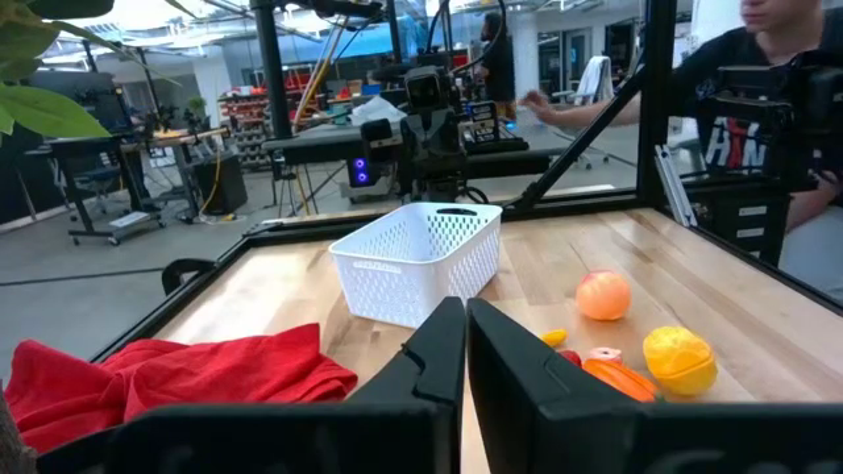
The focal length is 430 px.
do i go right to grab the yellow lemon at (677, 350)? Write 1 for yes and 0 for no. 1
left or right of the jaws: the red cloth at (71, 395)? left
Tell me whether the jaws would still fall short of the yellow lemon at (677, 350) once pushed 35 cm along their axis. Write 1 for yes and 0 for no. 0
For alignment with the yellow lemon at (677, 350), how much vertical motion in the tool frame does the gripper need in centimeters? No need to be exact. down 13
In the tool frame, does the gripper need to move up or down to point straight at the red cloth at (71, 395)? down
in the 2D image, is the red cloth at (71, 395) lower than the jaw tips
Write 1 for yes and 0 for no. 1
